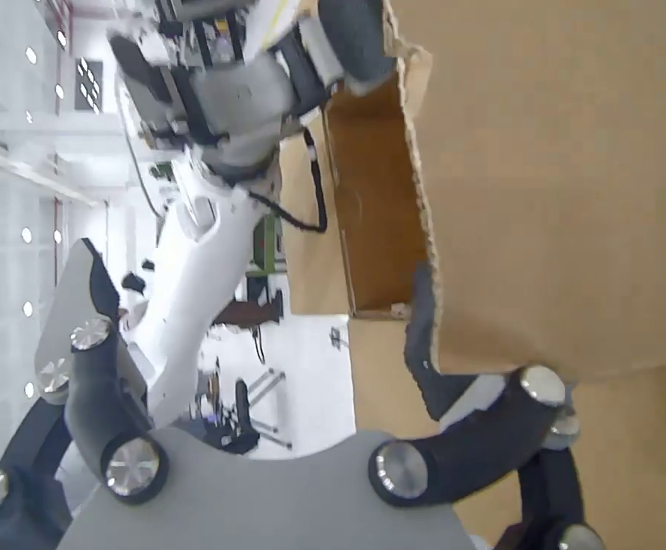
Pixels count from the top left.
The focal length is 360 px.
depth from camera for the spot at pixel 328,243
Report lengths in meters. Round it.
Depth: 0.41 m.
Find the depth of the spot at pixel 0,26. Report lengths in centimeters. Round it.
348 cm or so.
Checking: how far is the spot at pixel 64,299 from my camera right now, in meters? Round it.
The spot at pixel 64,299 sits about 0.09 m away.
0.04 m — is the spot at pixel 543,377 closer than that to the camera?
No.
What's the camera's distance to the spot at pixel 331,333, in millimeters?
The depth is 2407 mm.
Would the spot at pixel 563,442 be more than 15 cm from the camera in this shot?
No.
